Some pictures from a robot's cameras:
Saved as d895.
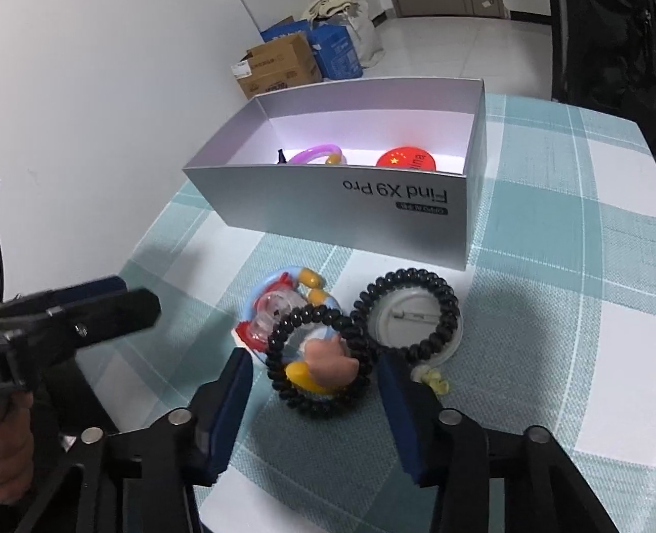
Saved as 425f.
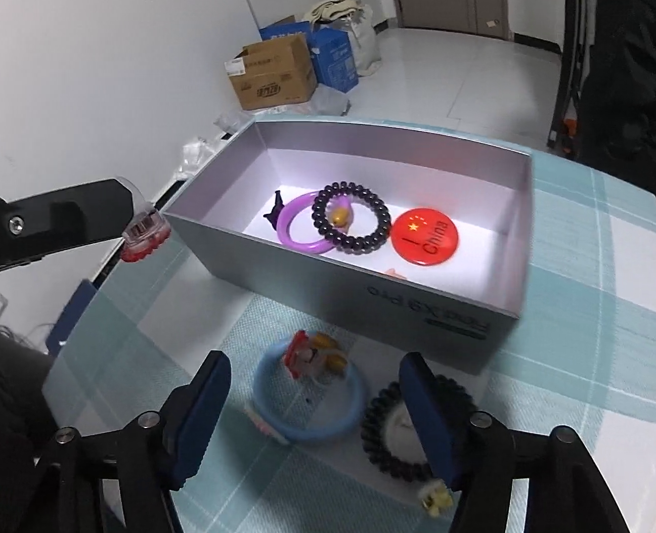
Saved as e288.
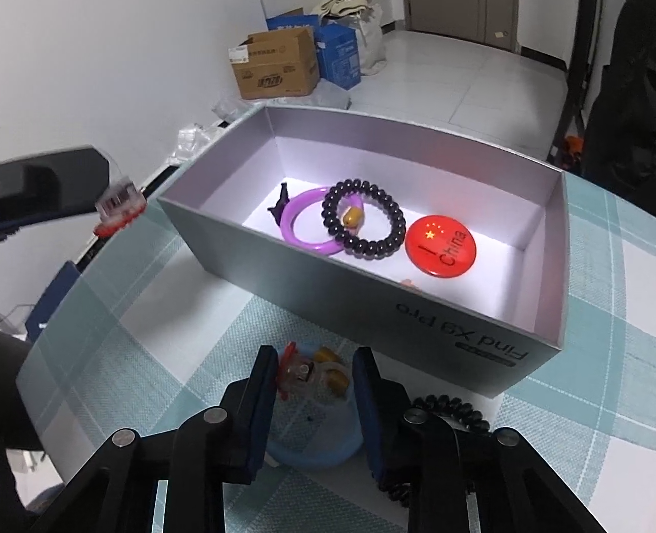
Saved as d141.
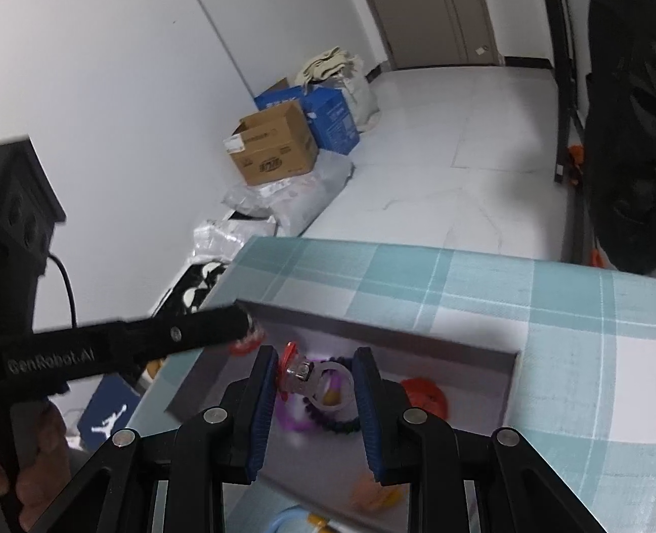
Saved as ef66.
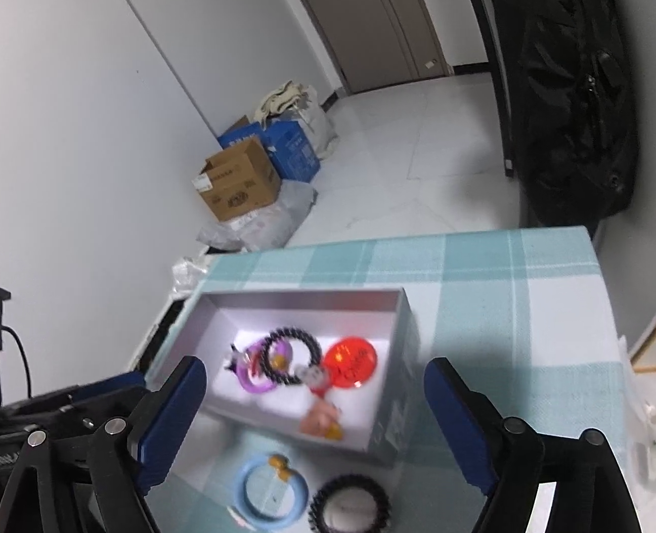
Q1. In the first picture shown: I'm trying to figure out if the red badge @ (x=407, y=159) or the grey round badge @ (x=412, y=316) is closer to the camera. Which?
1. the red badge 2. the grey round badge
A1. 2.

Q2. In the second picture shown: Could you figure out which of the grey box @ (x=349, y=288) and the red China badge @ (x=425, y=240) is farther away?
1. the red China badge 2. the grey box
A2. 1.

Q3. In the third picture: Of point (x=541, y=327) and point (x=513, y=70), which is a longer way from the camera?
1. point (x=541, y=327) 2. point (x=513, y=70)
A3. 2.

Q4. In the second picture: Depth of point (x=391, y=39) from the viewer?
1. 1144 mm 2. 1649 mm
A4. 2.

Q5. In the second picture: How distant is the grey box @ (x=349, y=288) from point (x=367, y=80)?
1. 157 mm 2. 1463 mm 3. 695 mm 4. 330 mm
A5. 2.

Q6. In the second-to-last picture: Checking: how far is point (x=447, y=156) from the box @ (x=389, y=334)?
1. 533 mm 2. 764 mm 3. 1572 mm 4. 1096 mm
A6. 4.

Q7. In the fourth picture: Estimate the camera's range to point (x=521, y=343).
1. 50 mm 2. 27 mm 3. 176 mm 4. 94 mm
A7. 3.

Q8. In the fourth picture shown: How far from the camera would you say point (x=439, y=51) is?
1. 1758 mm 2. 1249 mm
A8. 1.

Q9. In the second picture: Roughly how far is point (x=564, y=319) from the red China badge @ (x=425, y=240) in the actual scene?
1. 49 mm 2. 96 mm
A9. 2.

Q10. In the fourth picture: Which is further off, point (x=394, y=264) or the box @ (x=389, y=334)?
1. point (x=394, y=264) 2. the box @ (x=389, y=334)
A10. 1.

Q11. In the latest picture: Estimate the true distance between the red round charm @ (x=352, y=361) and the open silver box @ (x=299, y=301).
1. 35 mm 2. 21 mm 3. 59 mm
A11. 3.

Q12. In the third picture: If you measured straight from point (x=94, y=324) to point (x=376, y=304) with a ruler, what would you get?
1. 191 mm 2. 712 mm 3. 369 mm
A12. 1.

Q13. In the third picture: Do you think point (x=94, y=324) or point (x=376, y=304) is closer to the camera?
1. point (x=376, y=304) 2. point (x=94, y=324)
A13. 1.

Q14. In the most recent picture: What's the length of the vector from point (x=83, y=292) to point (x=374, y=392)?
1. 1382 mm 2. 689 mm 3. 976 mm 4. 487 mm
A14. 3.

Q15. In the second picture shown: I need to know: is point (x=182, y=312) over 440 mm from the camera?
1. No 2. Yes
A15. 1.

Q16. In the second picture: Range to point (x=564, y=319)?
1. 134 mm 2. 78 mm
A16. 1.

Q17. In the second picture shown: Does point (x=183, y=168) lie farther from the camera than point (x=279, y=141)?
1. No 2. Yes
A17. 2.

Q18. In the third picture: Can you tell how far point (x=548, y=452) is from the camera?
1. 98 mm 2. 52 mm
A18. 1.

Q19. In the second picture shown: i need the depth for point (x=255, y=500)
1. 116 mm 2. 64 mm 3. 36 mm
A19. 1.

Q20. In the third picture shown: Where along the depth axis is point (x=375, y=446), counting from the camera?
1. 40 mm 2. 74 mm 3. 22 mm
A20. 2.

